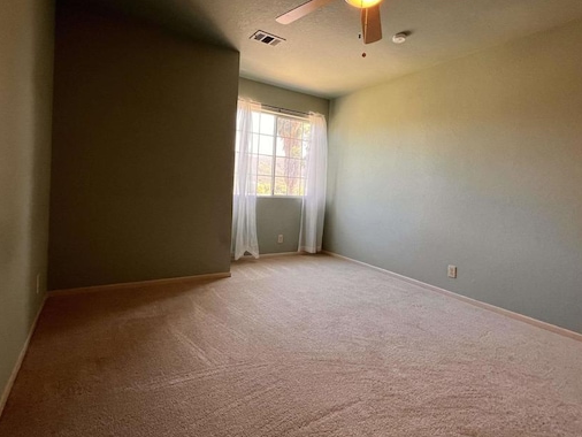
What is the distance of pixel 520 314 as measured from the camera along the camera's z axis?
9.35ft

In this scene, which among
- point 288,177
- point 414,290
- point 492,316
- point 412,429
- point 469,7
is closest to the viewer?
point 412,429

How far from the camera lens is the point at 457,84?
127 inches

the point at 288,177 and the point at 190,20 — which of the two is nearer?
the point at 190,20

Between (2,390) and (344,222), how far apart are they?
393 cm

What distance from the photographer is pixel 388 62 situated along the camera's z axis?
3.36 meters

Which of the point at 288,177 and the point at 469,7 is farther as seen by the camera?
the point at 288,177

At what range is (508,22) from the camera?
2.49 m

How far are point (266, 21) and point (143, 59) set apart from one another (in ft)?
4.01

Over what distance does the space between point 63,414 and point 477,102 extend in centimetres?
387

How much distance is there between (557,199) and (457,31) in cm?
164

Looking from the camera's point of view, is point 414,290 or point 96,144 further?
point 414,290

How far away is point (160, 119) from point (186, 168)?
543 mm

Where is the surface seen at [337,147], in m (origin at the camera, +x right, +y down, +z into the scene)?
(0.70, -1.11, 4.71)

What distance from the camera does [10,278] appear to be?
4.64 feet

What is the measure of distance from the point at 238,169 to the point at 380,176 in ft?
6.12

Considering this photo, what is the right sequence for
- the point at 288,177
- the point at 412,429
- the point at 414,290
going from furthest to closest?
the point at 288,177
the point at 414,290
the point at 412,429

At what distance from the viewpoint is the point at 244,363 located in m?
1.83

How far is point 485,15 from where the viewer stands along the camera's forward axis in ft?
7.88

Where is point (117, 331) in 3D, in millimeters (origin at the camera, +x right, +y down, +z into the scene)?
(-1183, 762, 2079)

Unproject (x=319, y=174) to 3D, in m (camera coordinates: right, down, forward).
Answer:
(0.42, -0.70, 4.74)

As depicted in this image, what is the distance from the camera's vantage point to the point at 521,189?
2.81m

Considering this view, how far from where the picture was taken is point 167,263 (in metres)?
3.09
